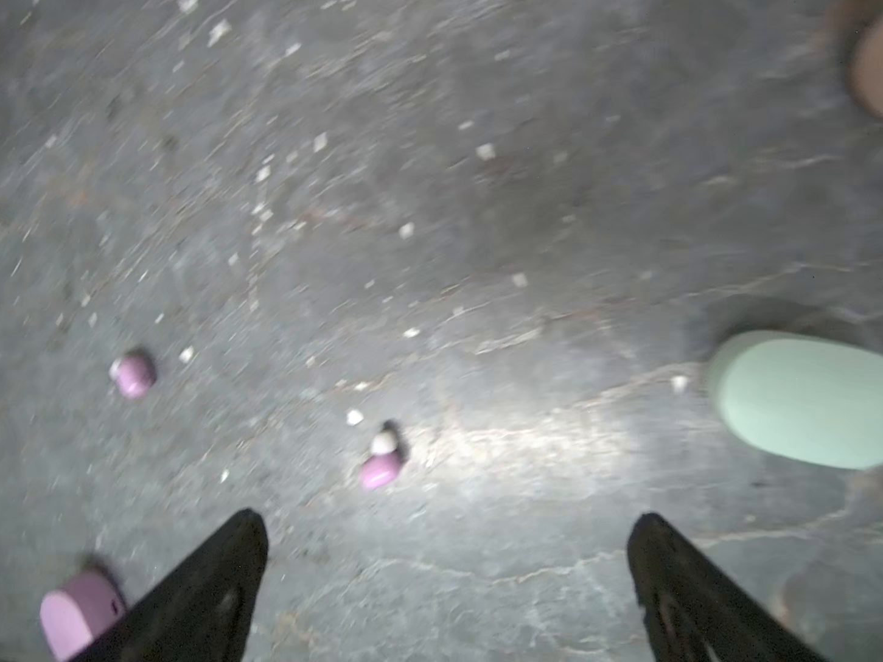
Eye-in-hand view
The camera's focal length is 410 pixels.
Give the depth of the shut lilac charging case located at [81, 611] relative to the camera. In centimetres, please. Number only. 26.1
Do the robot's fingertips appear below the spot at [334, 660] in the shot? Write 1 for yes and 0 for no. 0
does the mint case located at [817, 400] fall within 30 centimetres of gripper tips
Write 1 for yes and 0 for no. 1
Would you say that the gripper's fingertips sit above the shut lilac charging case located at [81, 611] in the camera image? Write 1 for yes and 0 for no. 1
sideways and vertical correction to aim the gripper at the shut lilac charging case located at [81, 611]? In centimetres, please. 23.4 to the left, 19.8 down
